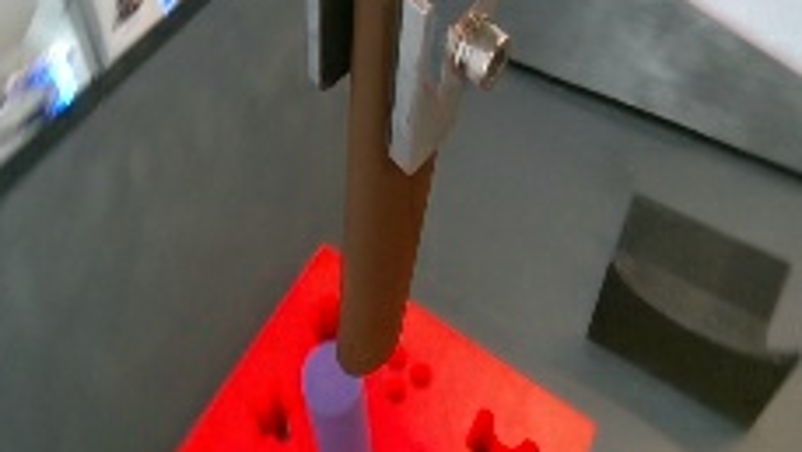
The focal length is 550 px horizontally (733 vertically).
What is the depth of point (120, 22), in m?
0.593
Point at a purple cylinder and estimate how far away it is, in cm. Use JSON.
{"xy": [337, 404], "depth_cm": 28.0}
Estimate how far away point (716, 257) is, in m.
0.450
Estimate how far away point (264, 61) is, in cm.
49.0
